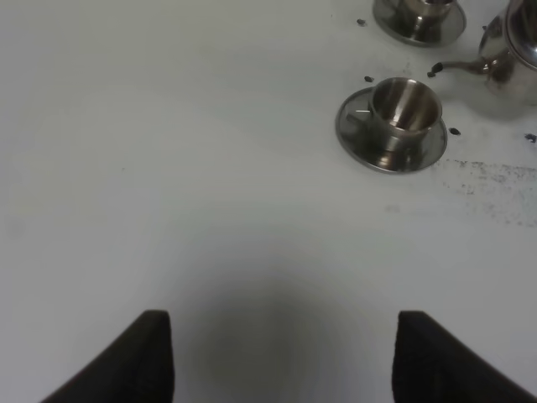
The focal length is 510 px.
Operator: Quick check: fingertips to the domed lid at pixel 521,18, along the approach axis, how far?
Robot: 11.2 in
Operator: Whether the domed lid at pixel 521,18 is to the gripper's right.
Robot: yes
